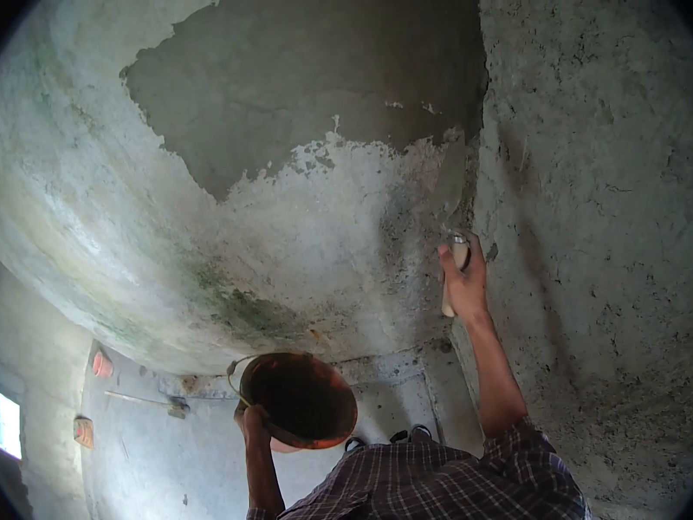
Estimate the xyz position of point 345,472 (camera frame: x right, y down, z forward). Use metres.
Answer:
(-0.004, 0.348, 0.335)

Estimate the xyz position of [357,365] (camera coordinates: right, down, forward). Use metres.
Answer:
(0.059, 0.557, 1.335)

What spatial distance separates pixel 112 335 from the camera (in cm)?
95.7

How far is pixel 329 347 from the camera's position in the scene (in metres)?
1.195

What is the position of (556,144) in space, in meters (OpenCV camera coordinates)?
(0.288, -0.161, 0.256)

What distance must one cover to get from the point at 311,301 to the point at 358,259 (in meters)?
0.238

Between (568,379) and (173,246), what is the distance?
3.102ft

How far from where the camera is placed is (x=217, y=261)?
67.1cm

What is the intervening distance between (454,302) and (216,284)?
0.664 meters

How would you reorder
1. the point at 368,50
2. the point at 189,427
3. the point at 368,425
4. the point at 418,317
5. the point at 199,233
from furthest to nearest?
the point at 189,427
the point at 368,425
the point at 418,317
the point at 199,233
the point at 368,50

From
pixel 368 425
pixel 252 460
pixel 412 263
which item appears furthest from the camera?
pixel 368 425

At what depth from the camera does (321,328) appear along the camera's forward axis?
3.372 ft

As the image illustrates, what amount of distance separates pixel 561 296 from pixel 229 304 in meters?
0.900

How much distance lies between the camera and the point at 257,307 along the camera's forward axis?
0.856 m

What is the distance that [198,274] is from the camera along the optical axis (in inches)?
27.63

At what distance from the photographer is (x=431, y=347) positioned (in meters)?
1.273

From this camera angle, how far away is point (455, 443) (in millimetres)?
961

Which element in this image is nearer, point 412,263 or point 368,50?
point 368,50

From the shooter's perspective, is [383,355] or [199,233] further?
[383,355]

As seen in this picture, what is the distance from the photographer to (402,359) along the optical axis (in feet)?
4.228

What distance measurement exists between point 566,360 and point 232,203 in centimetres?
73.6

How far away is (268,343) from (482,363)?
954 millimetres
